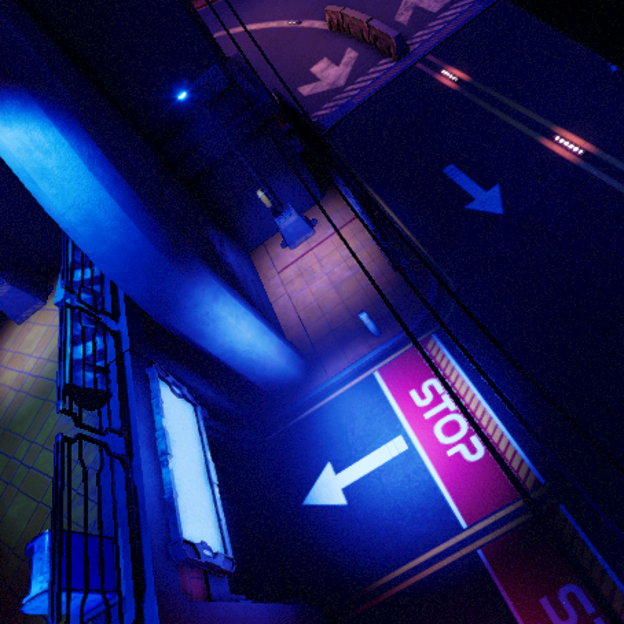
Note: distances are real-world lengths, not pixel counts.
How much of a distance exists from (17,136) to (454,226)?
1028 centimetres

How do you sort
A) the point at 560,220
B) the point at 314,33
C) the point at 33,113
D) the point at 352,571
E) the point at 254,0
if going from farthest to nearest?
the point at 254,0 > the point at 314,33 > the point at 560,220 > the point at 352,571 > the point at 33,113

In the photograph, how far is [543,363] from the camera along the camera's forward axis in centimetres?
940

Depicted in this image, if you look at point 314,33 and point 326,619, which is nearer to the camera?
point 326,619

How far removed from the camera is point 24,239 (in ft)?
41.2

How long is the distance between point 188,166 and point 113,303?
568 centimetres

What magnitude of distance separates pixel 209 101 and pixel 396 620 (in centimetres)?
1396

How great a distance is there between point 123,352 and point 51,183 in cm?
320

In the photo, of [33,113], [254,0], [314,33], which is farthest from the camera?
[254,0]

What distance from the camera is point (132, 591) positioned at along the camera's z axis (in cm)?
565

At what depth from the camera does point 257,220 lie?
15863mm

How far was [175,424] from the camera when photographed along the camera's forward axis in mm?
7958

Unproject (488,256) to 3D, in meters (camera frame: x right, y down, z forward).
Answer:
(4.69, -1.42, 11.64)

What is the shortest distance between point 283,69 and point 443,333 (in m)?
18.8

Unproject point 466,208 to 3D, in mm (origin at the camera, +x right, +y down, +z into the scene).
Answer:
(4500, -2934, 12911)

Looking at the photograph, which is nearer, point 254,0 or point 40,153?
point 40,153

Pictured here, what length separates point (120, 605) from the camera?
17.1ft

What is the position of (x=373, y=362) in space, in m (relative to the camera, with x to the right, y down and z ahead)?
(1.65, 1.39, 11.59)

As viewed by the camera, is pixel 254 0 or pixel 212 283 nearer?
pixel 212 283

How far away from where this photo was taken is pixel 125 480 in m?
6.70

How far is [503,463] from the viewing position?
1.96 meters

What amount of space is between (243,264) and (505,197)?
806cm

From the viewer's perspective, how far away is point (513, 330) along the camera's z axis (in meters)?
10.2
